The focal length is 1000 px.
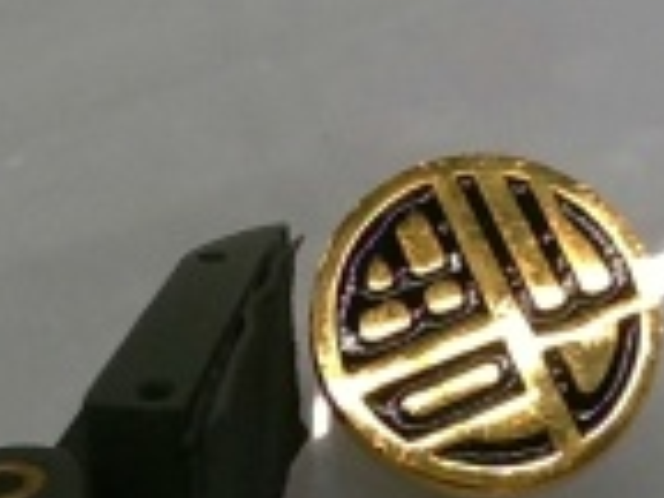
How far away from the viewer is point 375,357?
0.324 feet

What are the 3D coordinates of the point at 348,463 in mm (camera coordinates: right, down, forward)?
(3, 28, 133)

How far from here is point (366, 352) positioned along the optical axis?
99 mm

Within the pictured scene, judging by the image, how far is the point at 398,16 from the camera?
0.157m

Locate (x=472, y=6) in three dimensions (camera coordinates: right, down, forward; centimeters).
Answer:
(2.3, -3.8, 15.7)

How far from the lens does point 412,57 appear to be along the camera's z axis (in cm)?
15.4

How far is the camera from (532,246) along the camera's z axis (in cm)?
10.1

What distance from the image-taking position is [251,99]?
152mm

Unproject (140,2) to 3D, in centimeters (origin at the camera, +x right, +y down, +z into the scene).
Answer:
(-2.9, -3.8, 15.9)

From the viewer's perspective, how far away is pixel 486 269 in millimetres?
100

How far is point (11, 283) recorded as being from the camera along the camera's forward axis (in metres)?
0.143

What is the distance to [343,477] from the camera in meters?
0.133
